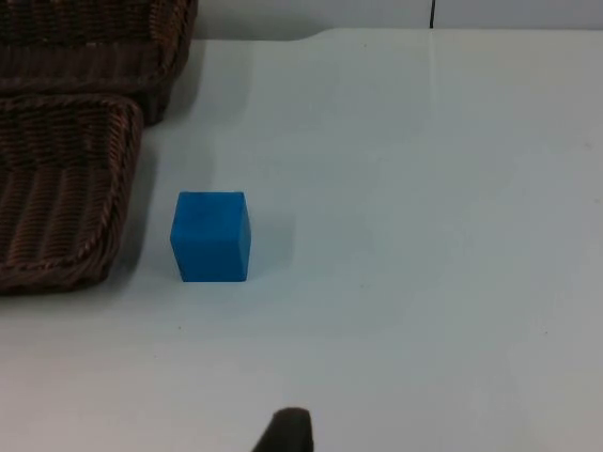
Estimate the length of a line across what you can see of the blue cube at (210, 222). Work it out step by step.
Actual size ≈ 6.8 cm
Edges: (210, 191), (210, 281)
Apparent size = 281 - 191 = 90 px
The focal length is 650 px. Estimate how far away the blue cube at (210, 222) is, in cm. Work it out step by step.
Depth = focal length · actual size / apparent size = 650 · 6.8 / 90 = 49.1 cm
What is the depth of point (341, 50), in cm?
70.6
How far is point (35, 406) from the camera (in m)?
0.43
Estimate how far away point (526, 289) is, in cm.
49.5
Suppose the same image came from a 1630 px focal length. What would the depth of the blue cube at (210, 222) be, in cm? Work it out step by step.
Depth = focal length · actual size / apparent size = 1630 · 6.8 / 90 = 123.2 cm
